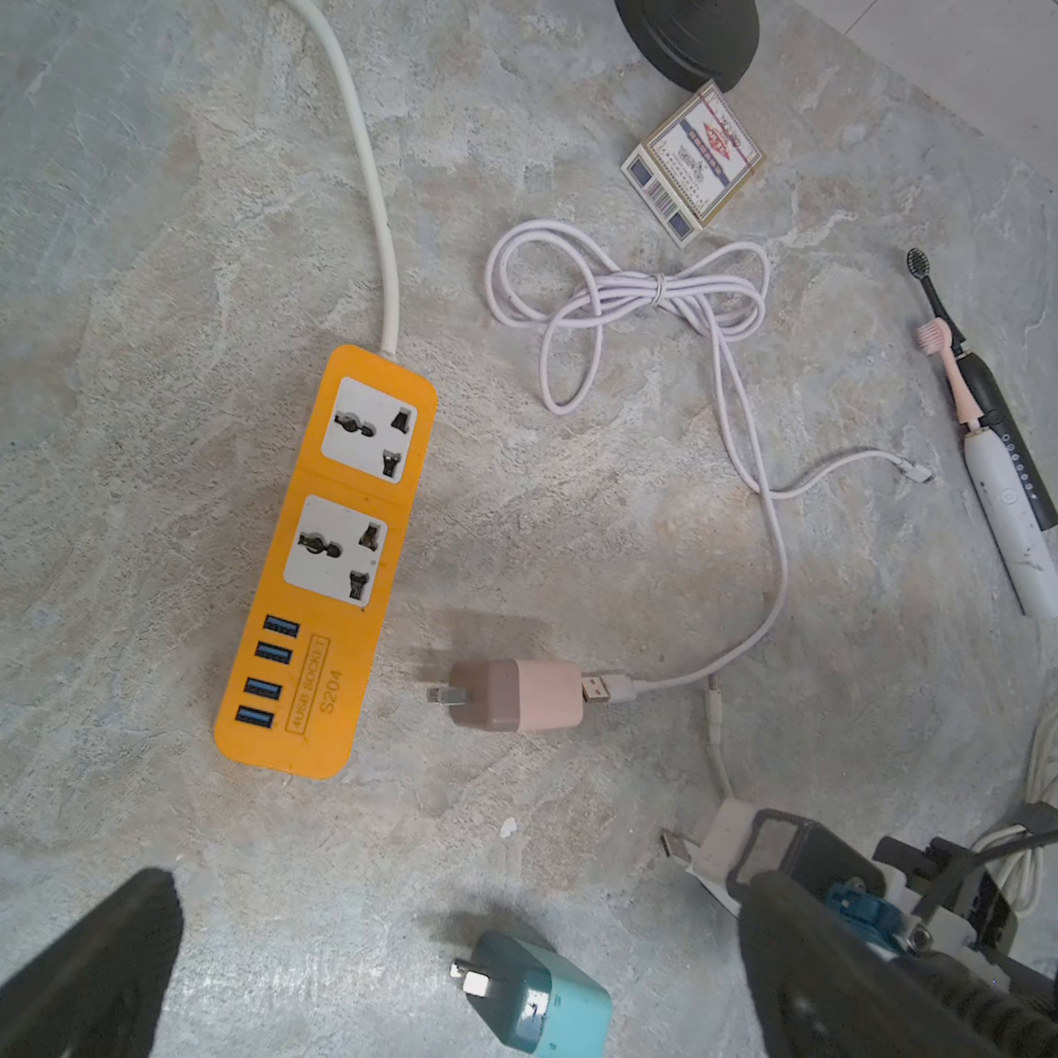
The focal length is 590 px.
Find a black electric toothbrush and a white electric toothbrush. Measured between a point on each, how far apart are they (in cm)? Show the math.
Black electric toothbrush: at (988, 394), depth ≈ 42.7 cm
White electric toothbrush: at (994, 475), depth ≈ 42.1 cm
Gap in the image plane ≈ 5.6 cm
Depth gap = 42.7 - 42.1 = 0.6 cm
Distance = √(gap in the image plane² + depth gap²) = √(5.6² + 0.6²) = 5.6 cm
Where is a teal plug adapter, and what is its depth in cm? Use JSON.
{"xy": [541, 1004], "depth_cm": 21.5}
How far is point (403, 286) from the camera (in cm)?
28.2
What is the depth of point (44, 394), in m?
0.22
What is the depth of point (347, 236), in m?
0.28
